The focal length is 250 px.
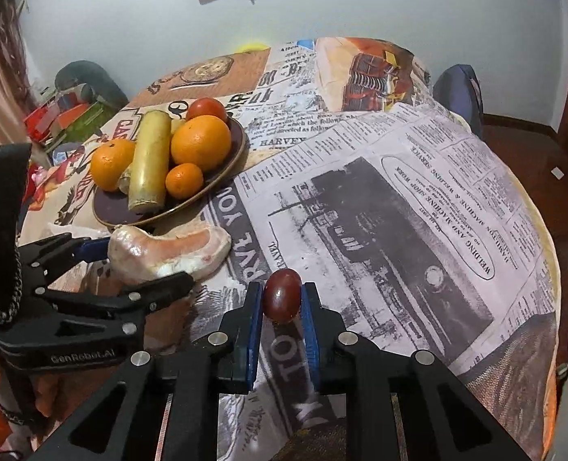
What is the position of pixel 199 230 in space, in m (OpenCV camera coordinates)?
(-0.065, 0.000, 0.187)

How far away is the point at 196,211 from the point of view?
21.0cm

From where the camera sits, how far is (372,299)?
0.458 feet

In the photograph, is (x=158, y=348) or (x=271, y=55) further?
(x=271, y=55)

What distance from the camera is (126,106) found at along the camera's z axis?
0.455 metres

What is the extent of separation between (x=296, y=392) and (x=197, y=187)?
171 mm

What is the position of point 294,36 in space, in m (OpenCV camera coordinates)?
(0.059, -0.956, 0.973)

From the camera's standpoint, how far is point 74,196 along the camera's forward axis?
0.287m

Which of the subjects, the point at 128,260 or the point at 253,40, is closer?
the point at 128,260

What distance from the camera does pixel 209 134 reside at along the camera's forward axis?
0.210 meters

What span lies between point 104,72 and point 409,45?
175.7cm

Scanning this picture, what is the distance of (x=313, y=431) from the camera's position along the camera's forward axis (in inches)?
3.96

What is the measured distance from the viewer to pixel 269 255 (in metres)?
0.173

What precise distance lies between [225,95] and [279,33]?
2.978 ft

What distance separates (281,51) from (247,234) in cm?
47.5

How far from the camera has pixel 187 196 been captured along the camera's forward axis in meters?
0.203

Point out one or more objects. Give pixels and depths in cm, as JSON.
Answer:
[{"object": "grape", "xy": [282, 295], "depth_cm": 11.6}, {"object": "tabletop", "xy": [408, 213], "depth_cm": 16.8}]

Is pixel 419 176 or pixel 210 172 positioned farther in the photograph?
pixel 210 172
